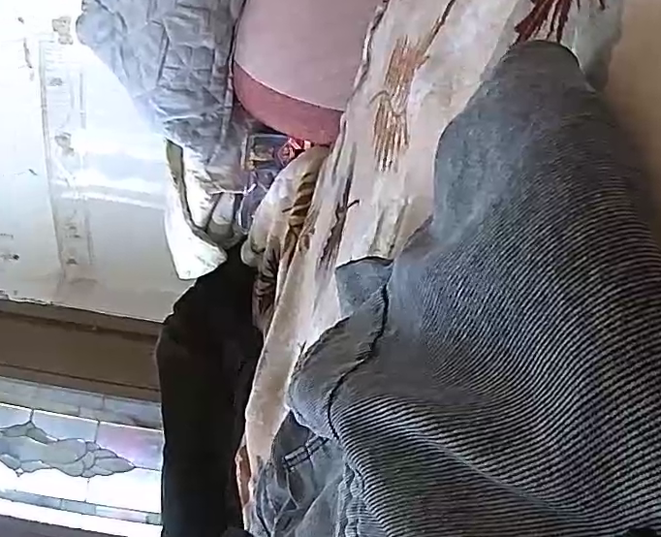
**Is the camera more than 90 centimetres away from the surface at (133, 452)?**
yes

**Is the camera more than 300 centimetres away from the surface at (16, 359)?**
no

**Is the camera more than 20 centimetres away from the surface at (331, 219)?**
yes

**Is the camera more than 6 centimetres away from the surface at (538, 473)?**
yes

**Is the camera more than 270 centimetres away from the surface at (91, 532)?**
no

